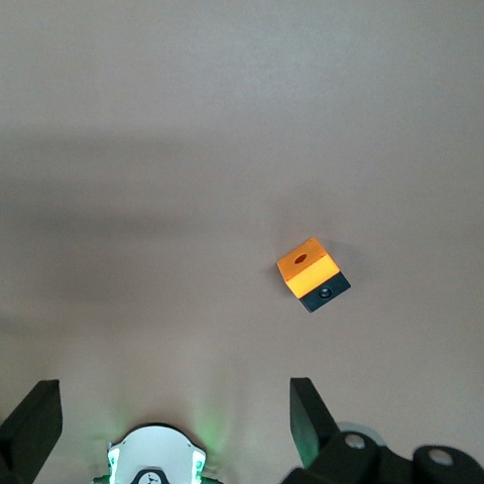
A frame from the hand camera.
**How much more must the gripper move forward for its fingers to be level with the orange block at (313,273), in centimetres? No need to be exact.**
38

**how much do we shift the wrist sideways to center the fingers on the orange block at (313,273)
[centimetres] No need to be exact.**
17 to the right

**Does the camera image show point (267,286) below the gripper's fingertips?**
no

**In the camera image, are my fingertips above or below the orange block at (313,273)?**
below

